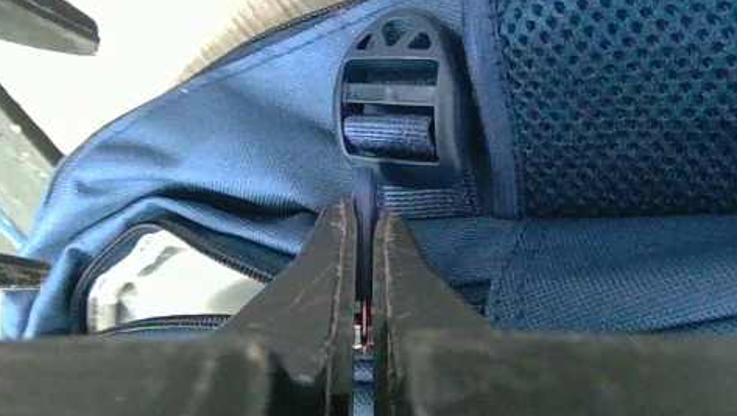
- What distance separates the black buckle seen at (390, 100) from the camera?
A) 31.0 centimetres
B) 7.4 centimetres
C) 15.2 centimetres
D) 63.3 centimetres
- C)
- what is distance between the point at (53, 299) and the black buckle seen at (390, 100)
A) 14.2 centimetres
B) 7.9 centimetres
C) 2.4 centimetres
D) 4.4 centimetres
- A)
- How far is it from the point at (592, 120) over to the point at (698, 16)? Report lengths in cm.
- 2.9 centimetres
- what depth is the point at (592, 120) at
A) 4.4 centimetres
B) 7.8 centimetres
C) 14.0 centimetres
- C)
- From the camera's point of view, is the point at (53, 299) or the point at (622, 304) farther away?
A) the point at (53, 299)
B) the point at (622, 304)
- A)
